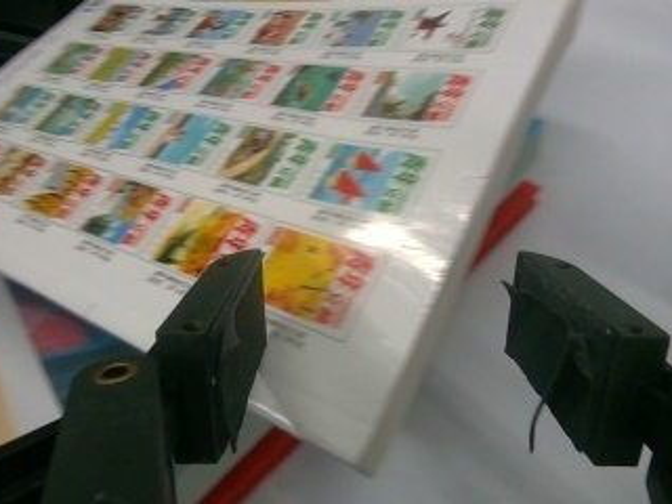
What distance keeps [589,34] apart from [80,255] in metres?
0.256

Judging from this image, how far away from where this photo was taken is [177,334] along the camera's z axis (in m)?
0.066

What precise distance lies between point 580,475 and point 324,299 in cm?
8.9

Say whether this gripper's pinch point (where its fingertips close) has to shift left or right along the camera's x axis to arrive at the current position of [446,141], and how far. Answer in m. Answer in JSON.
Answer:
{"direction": "right", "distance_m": 0.021}

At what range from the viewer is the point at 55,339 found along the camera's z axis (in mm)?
151

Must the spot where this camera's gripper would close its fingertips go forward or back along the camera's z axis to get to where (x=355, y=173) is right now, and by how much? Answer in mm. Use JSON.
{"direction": "forward", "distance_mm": 26}

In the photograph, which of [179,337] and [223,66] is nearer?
[179,337]

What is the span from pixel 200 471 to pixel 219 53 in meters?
0.163

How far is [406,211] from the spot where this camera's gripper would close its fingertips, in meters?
0.024

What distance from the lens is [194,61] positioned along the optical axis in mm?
198

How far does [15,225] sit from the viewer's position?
175 mm

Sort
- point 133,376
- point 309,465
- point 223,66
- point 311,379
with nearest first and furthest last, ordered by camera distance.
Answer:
point 133,376 → point 311,379 → point 309,465 → point 223,66

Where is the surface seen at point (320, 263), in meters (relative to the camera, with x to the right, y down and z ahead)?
(-0.004, 0.003, 0.126)

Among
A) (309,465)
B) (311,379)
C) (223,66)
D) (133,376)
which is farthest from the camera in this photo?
(223,66)

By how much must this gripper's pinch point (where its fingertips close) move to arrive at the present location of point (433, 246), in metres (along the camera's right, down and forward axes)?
(0.014, -0.008, 0.005)

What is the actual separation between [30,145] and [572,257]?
228mm

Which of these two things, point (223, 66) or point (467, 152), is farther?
point (223, 66)

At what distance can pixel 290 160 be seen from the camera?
150 millimetres

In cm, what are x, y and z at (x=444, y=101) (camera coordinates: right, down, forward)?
(3.4, -4.7, 14.1)

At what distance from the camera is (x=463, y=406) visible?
146mm

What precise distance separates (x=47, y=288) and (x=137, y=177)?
0.159 ft

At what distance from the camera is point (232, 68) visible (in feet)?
0.614

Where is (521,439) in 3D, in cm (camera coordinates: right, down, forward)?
(5.6, 5.7, 13.6)

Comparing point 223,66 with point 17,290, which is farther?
point 223,66

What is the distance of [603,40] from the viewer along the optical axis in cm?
22.5

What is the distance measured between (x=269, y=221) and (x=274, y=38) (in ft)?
0.306

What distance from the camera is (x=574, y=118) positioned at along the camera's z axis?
201 mm
